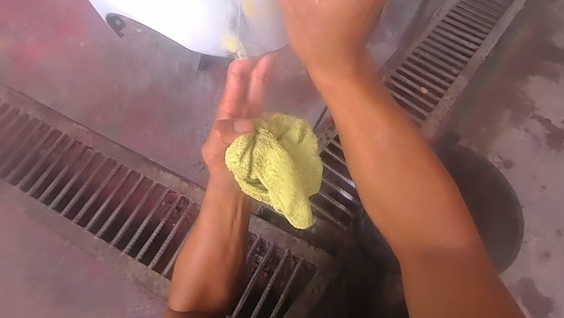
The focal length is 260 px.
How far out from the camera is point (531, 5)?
1.309 meters

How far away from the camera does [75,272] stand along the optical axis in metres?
0.792

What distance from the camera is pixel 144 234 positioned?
0.827m

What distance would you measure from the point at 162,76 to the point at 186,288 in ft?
3.124

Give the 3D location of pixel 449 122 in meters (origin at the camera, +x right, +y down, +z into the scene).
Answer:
(0.640, -0.138, 0.985)

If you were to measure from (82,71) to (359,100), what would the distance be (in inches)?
50.27

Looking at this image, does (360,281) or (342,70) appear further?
(360,281)

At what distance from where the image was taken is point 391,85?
1082 millimetres

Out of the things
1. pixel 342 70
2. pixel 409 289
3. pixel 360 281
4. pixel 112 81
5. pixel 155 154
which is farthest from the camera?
pixel 112 81

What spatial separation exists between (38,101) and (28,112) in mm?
59

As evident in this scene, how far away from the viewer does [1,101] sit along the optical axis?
104.3cm

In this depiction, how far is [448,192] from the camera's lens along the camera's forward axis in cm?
23.7

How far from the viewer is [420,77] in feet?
3.589

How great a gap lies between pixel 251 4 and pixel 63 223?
99.0 cm

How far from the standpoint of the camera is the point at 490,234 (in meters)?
0.574

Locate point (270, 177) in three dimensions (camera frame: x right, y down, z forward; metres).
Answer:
(-0.010, 0.017, 0.234)

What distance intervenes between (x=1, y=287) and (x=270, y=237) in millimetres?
838

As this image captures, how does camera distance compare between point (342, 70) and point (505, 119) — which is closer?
point (342, 70)

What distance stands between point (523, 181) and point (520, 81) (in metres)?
0.462

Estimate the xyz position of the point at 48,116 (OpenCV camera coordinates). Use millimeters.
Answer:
(-902, -166, 997)

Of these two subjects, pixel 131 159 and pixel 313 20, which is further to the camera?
pixel 131 159

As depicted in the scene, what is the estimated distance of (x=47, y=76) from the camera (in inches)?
41.94

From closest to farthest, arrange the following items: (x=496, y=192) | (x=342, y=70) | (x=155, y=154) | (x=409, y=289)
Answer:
(x=342, y=70) → (x=409, y=289) → (x=496, y=192) → (x=155, y=154)
